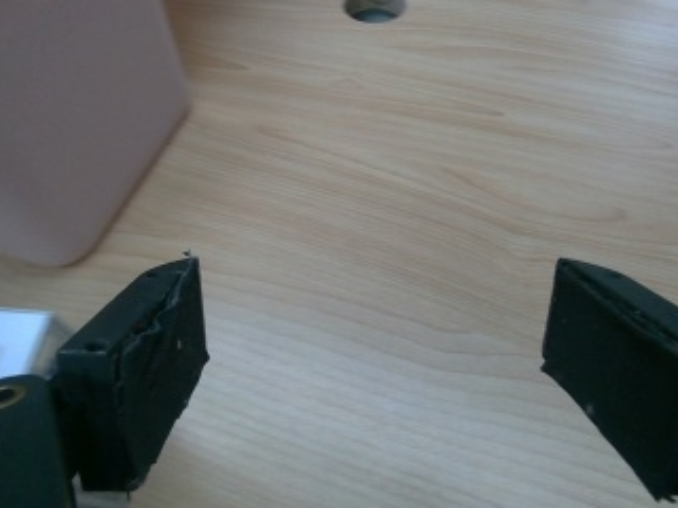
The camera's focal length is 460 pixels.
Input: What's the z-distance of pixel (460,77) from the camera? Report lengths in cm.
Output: 30.7 centimetres
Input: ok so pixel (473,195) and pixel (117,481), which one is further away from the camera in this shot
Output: pixel (473,195)
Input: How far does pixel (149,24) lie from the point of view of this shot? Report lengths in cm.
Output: 22.7 centimetres
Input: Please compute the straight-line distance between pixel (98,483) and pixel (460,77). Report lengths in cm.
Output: 30.7 centimetres
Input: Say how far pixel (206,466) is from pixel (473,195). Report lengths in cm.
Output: 18.5 centimetres
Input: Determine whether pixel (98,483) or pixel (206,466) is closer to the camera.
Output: pixel (98,483)
